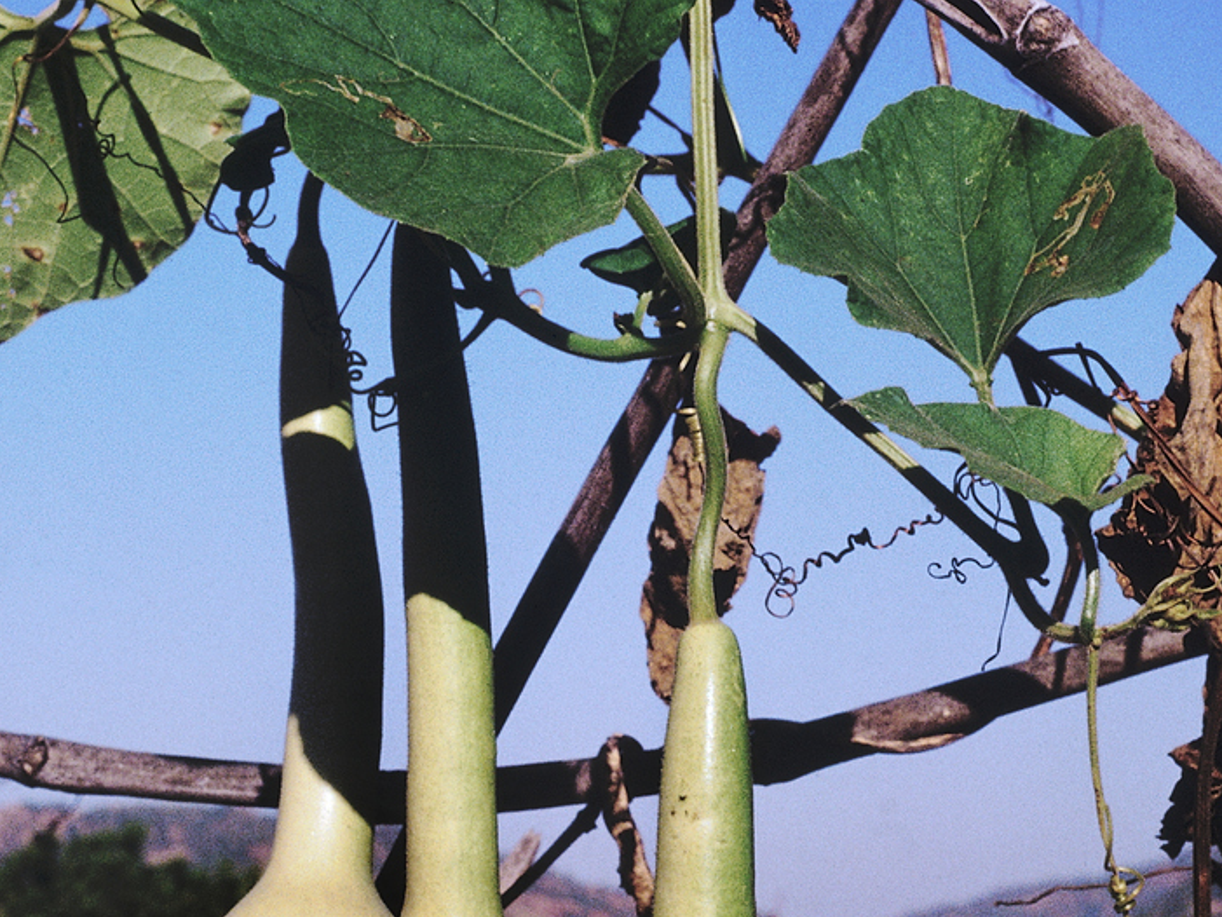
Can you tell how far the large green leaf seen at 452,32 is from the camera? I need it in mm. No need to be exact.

671 millimeters

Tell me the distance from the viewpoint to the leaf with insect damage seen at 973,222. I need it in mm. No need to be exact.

773 millimeters

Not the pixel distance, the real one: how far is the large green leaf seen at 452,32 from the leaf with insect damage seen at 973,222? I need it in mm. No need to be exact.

223 millimeters

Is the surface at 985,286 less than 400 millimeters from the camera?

nope

